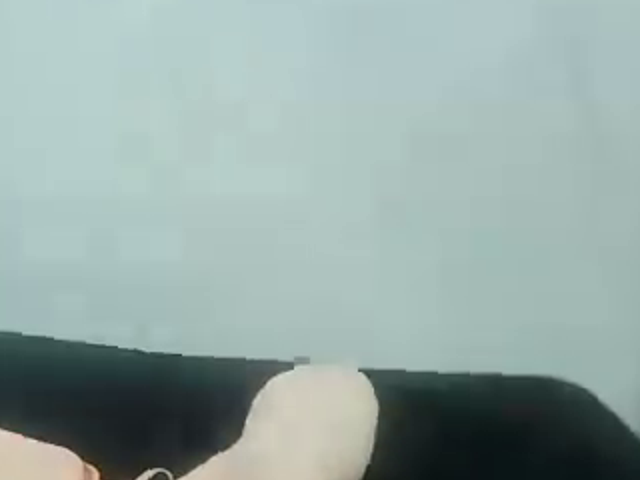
Query: What's the distance from my viewpoint to the surface at 49,331? No need to be exact. Answer in a sentence.
Result: The surface at 49,331 is at a depth of 56 cm.
Query: Find the distance between the surface at 325,169 and the camera. No need to be exact. Answer in a sentence.
Result: The camera is separated from the surface at 325,169 by 50 cm.
Query: Distance from camera to the surface at 253,379 minus distance to the surface at 119,465: what is it? No need to be exact. Answer in a sentence.
Result: The difference in camera distance, the surface at 253,379 minus the surface at 119,465, is 20 cm.
Query: What's the depth of the surface at 61,183 in this frame? No need to be exact. Answer in a sentence.
Result: The distance from the camera to the surface at 61,183 is 53 cm.
Query: Calculate the distance from the surface at 325,169 to the surface at 137,341. No need to be exact. Answer in a sentence.
Result: The straight-line distance between the surface at 325,169 and the surface at 137,341 is 35 cm.
Query: camera to the surface at 257,91 distance pls
No need to be exact. Answer in a sentence.
Result: The camera is separated from the surface at 257,91 by 50 cm.
Query: What is the distance between the surface at 49,331 and the surface at 257,91, measured point to point? No need to be exact. Answer in a sentence.
Result: The surface at 257,91 lies at a distance from the surface at 49,331 of about 48 cm.
